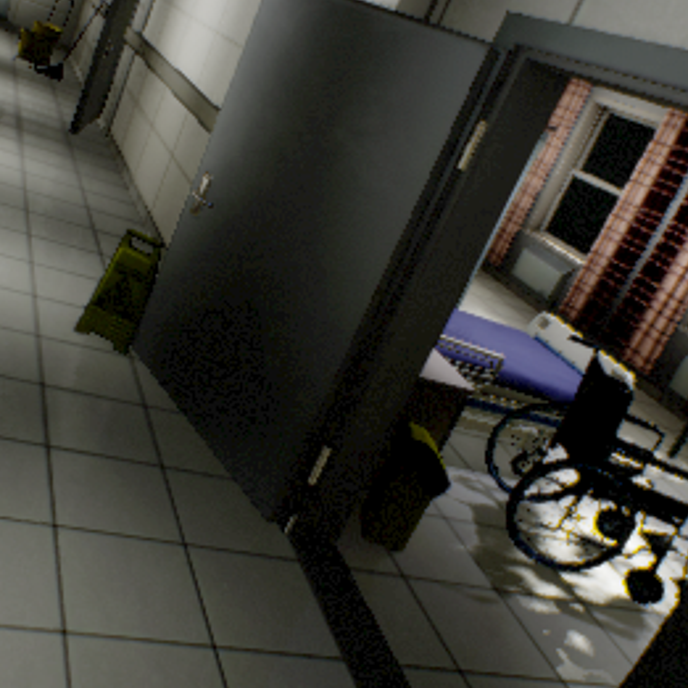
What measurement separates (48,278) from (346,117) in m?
2.38

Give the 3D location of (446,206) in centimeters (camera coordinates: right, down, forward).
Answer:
(35, -51, 309)

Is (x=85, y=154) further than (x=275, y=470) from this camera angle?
Yes

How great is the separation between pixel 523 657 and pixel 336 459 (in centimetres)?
108

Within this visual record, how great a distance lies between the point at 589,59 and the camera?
258 cm

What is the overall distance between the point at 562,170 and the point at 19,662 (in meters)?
9.15

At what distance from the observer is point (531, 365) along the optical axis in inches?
203

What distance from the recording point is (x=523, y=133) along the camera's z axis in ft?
9.90

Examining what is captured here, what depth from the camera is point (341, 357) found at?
3281 mm

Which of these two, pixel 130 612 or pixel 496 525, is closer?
pixel 130 612

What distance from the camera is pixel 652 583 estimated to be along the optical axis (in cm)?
437

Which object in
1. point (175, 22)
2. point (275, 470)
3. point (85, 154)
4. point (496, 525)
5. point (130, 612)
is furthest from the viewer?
point (85, 154)

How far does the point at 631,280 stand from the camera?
29.6ft

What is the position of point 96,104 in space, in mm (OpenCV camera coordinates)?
(-2842, -2738, 9151)

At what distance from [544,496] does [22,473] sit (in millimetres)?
2958

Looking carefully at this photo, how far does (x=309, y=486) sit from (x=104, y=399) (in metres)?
1.11

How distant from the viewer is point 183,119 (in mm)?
6455

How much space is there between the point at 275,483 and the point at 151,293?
1388 millimetres

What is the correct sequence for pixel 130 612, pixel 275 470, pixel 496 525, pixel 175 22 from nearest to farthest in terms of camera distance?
1. pixel 130 612
2. pixel 275 470
3. pixel 496 525
4. pixel 175 22

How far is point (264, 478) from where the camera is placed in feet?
11.6

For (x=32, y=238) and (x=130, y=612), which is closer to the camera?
(x=130, y=612)

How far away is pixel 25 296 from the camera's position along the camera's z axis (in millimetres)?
4498

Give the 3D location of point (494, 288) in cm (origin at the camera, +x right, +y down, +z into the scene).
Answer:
(171, -69, 1026)
